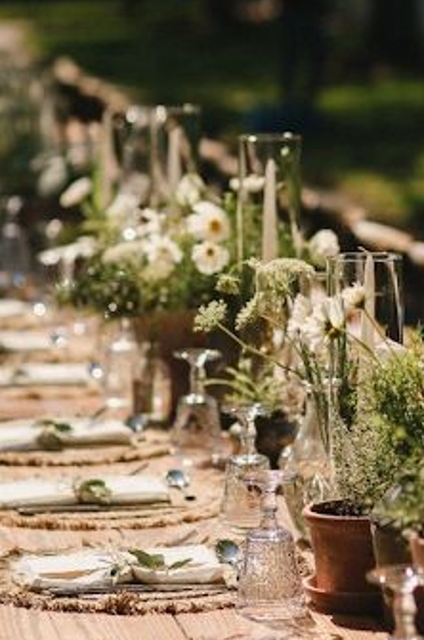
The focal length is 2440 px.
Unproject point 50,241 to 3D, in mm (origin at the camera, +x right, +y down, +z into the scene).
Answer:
(-506, -246, 7673)

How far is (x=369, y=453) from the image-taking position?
3.84 m

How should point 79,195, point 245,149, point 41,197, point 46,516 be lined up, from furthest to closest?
point 41,197 → point 79,195 → point 245,149 → point 46,516

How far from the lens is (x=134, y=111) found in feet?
23.0

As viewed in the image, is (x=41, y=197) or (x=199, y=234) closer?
(x=199, y=234)

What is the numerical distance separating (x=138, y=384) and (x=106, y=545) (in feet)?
4.21

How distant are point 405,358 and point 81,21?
44.0 m

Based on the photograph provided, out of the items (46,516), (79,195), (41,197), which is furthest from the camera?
(41,197)

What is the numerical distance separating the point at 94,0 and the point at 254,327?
55.2m

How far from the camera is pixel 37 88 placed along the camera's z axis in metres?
10.4

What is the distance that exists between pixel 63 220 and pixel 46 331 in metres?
1.82

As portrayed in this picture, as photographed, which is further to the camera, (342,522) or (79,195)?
(79,195)

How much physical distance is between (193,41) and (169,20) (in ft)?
22.8

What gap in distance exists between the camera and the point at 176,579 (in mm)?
4173

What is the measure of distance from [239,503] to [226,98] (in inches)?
864

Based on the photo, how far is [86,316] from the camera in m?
6.38

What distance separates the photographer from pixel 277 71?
3028 centimetres

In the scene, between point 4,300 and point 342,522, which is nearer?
point 342,522

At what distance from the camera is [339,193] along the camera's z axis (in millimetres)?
17288

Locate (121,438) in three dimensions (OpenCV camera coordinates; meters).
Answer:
(-0.20, 0.26, 5.50)

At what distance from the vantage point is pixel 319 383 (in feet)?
14.1

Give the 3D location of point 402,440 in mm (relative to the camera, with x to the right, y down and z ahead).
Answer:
(292, 185, 3752)

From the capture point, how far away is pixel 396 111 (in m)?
24.0
